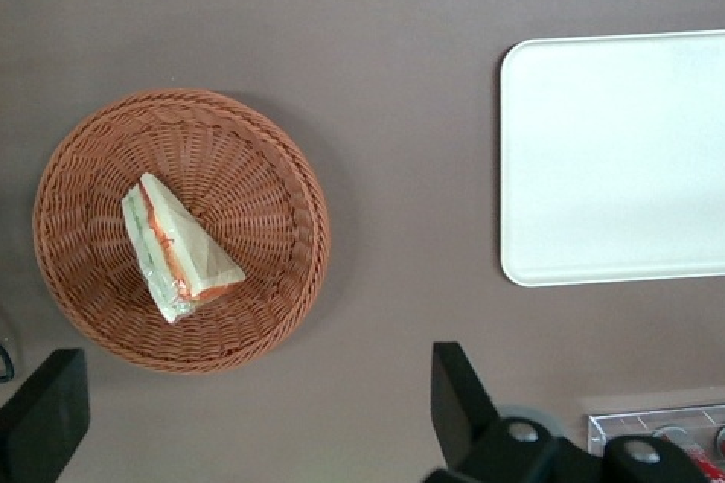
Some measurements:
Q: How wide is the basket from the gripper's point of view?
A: ~288 mm
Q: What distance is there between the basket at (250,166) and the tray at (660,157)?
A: ~434 mm
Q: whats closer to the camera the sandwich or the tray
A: the sandwich
